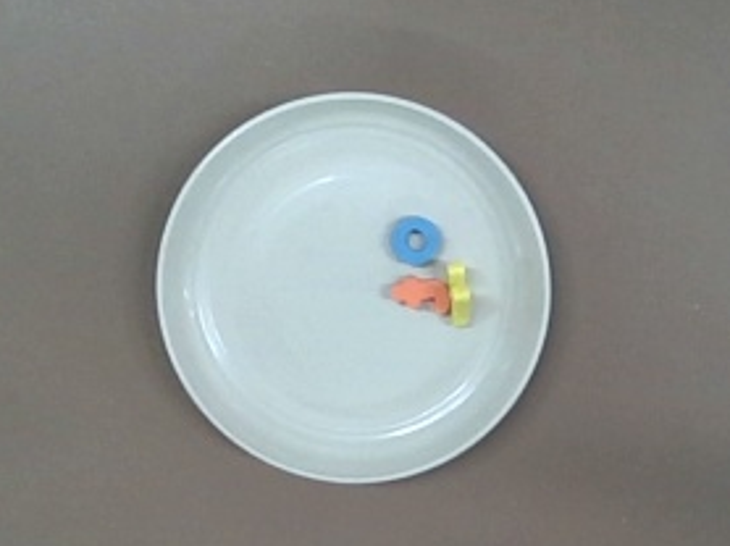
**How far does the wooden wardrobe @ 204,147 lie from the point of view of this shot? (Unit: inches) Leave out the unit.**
wooden wardrobe not visible

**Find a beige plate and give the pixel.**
274,308

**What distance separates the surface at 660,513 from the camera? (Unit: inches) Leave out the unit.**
21.3

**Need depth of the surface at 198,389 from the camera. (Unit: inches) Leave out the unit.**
20.7

